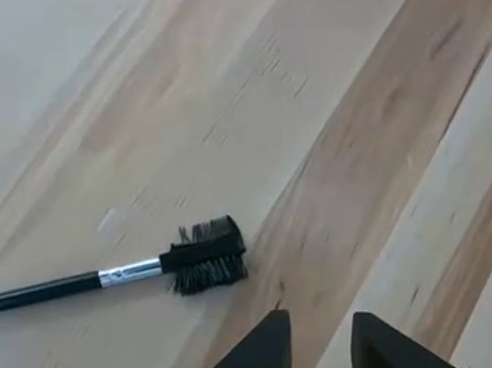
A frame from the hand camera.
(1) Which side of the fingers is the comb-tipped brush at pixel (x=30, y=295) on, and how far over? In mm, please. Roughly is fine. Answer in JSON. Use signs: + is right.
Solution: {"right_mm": -93}
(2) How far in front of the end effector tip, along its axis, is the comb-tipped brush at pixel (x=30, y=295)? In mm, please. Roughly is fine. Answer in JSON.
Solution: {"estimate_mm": 45}
